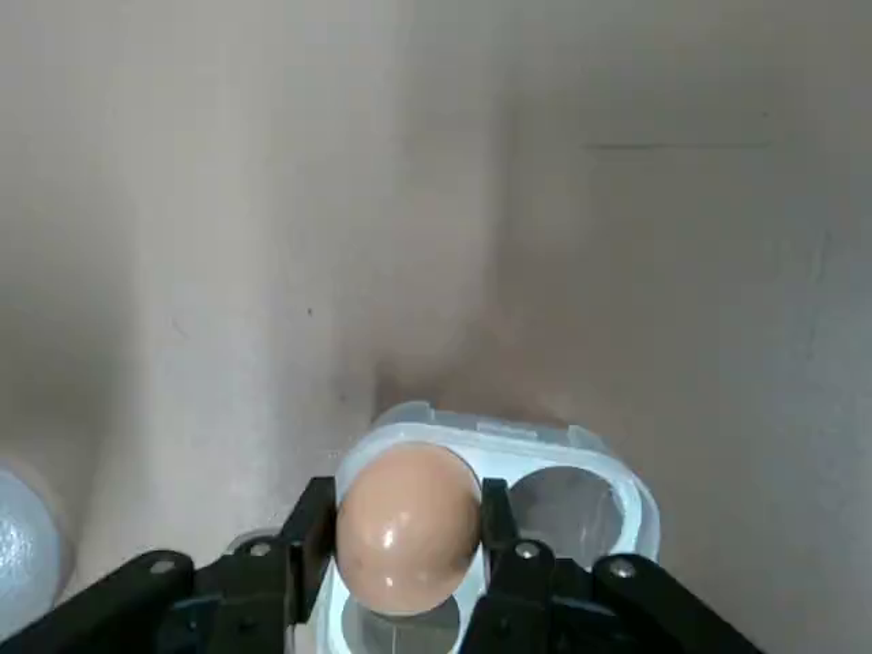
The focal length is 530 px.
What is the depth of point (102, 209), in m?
0.193
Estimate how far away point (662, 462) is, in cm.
19.8
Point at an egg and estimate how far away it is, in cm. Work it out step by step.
Pixel: (406, 523)
Endpoints: (404, 615), (410, 443)
Apparent size = √((410 - 404)² + (615 - 443)²) = 172 px
Actual size ≈ 4.3 cm
Distance = focal length × actual size / apparent size = 530 × 4.3 / 172 = 13.2 cm
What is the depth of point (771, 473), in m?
0.196
